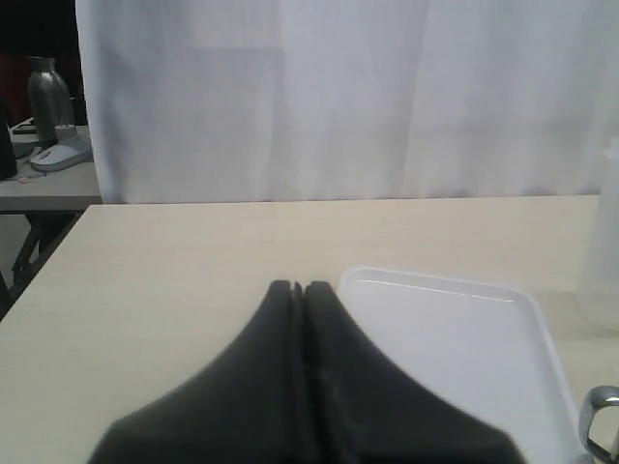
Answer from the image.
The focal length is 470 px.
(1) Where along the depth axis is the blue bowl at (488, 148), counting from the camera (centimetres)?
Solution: not found
(2) Is the grey bottle in excess of 50 cm from the lens?
Solution: yep
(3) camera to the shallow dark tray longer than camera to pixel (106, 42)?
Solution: not in frame
(4) Any tray in view?
Solution: yep
